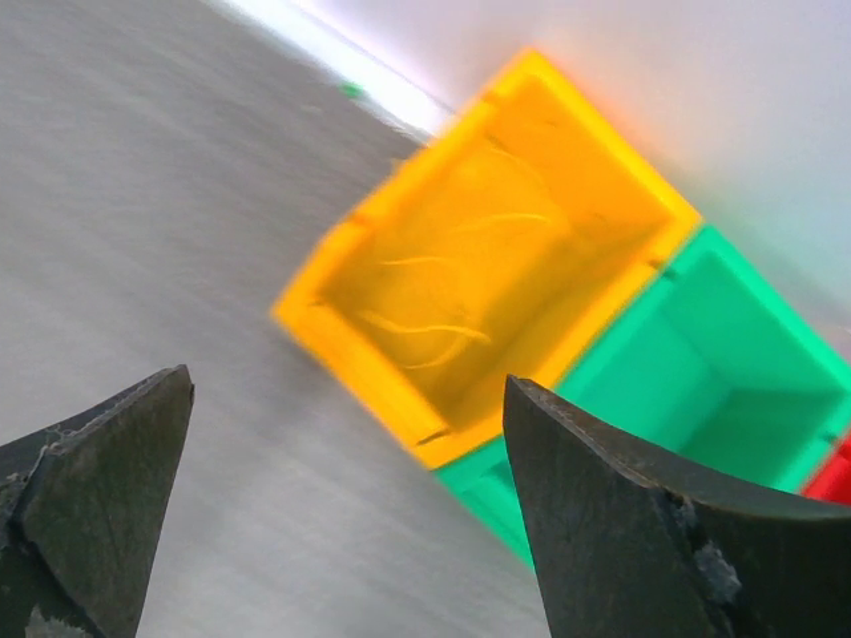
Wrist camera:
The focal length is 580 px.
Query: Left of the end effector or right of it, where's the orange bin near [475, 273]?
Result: Right!
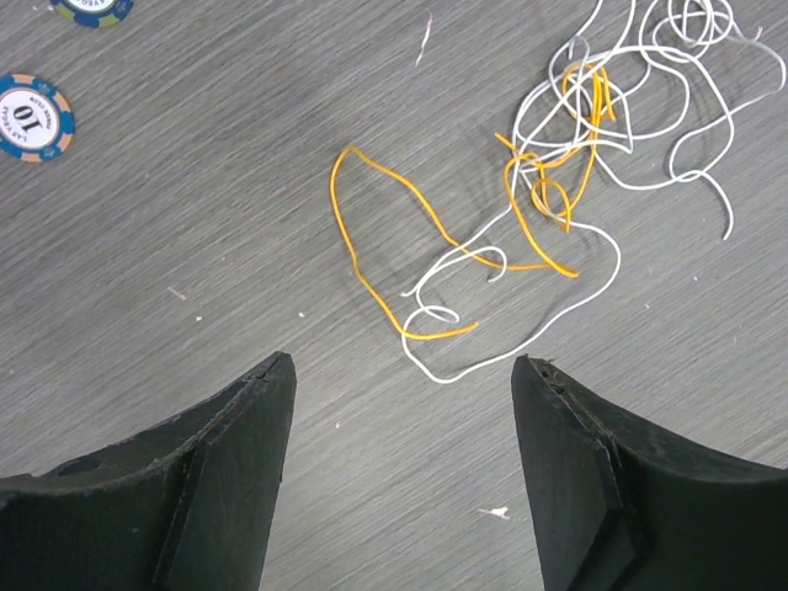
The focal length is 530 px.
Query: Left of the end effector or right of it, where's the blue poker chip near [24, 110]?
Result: Left!
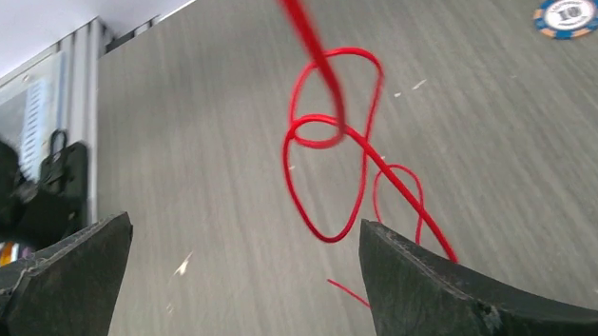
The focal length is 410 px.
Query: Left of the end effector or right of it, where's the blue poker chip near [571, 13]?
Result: Right!
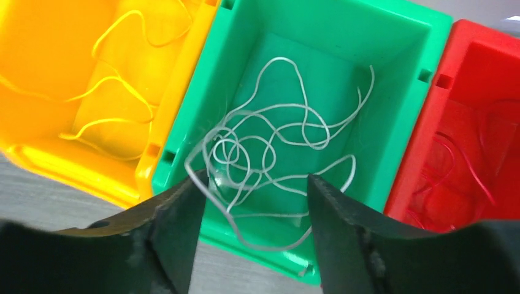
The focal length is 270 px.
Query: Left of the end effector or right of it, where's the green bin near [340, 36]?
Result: Right!
